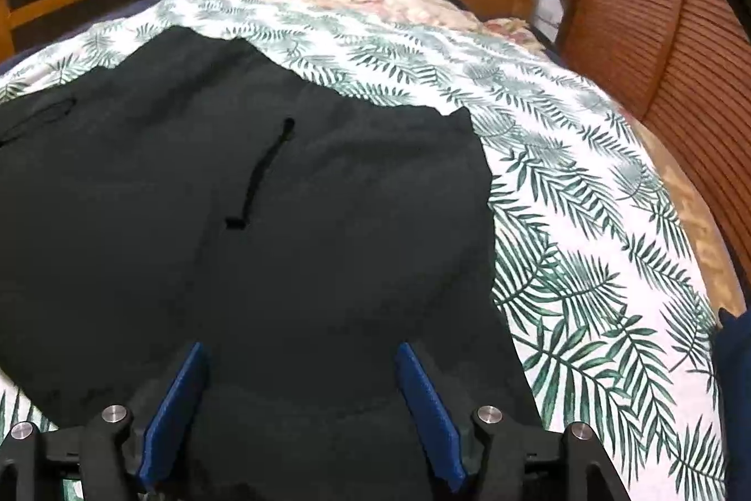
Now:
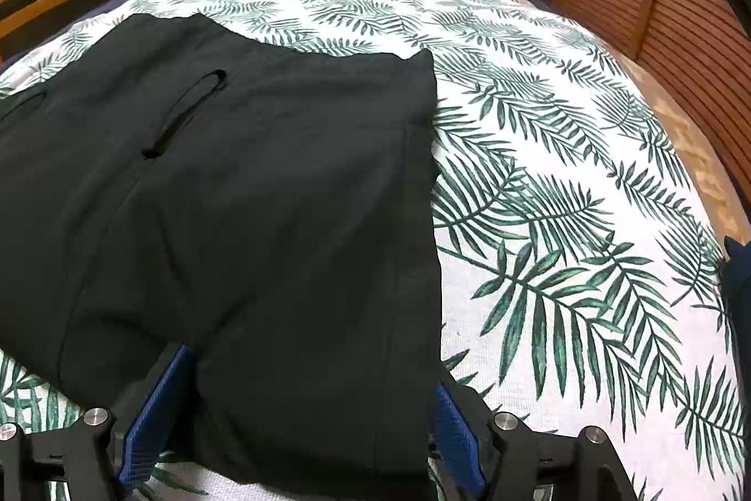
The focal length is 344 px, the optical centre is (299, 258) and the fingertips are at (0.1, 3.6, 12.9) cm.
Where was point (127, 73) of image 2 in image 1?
[173, 96]
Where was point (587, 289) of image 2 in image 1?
[605, 361]
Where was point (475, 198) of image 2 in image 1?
[519, 275]
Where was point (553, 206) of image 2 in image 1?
[579, 282]
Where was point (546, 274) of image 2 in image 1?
[575, 348]
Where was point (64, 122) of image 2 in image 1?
[105, 142]
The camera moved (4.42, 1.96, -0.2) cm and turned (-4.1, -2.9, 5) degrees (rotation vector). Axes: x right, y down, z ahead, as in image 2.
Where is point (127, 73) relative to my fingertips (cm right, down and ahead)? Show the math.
In image 1: (173, 96)
Lens distortion: too large to triangulate
Depth by eye ≈ 22.7 cm
Right of the camera ≈ -14.1 cm
Down from the camera ≈ -15.1 cm
Offset = (right, down, depth) − fingertips = (-14.1, -15.1, 22.7) − (0.1, 3.6, 12.9) = (-14.2, -18.7, 9.8) cm
Between the fingers? no
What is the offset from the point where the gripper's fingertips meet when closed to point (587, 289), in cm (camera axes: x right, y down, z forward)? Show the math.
In image 1: (605, 361)
Lens distortion: too large to triangulate
Depth by eye ≈ 13.4 cm
Right of the camera ≈ 15.3 cm
Down from the camera ≈ 1.7 cm
Offset = (right, down, depth) − fingertips = (15.3, 1.7, 13.4) − (0.1, 3.6, 12.9) = (15.2, -1.9, 0.5) cm
Between the fingers? no
